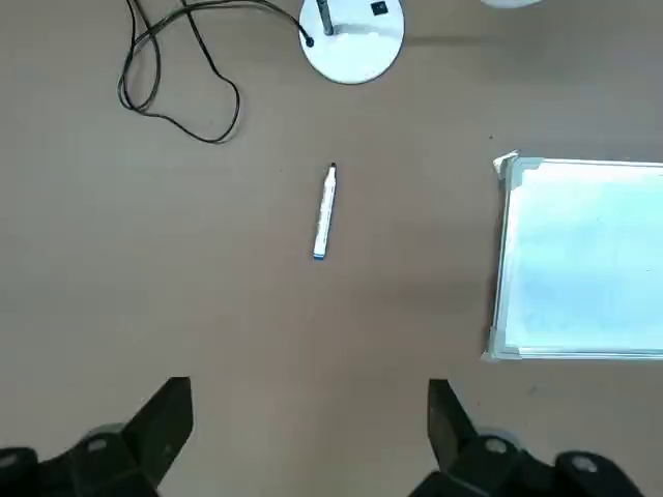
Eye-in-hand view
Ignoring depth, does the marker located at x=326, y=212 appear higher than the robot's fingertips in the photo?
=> Yes.
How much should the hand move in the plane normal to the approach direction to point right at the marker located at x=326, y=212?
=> Go 0.008 m to the left and 0.056 m up.
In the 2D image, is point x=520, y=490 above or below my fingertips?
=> Point x=520, y=490 appears below the fingertips in the 2D image.
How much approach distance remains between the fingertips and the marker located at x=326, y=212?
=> 0.418 m or so.
